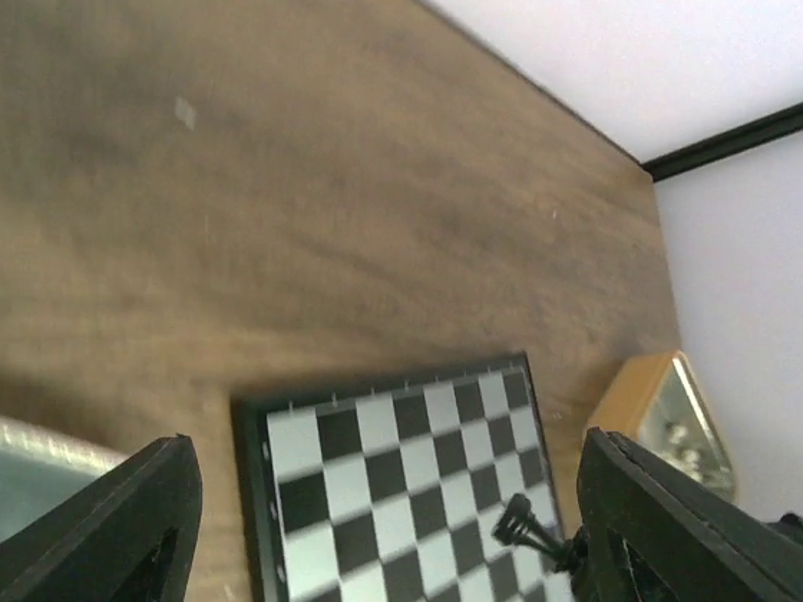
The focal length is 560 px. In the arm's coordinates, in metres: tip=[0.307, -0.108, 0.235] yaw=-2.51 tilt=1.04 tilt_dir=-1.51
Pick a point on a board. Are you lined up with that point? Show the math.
Board: at (379, 483)
Where the gripper would land if it went straight down: (57, 479)
Gap right in the picture ~ 0.180 m
Gap up in the picture ~ -0.003 m
Picture right, in the arm's axes = (cos(yaw), sin(yaw)) = (cos(-2.51), sin(-2.51)) = (-0.807, -0.590)
Picture up, in the arm's axes = (-sin(yaw), cos(yaw)) = (0.590, -0.807)
Move = gap right * picture right + gap up * picture up = 0.180 * (-0.807, -0.590) + (-0.003) * (0.590, -0.807) = (-0.147, -0.104) m
New position = tip + move = (0.307, -0.108) + (-0.147, -0.104) = (0.160, -0.212) m
Distance to move = sqrt((-0.147)**2 + (-0.104)**2) = 0.180 m
Lined up (within 0.02 m)? 0.180 >= 0.02, so no
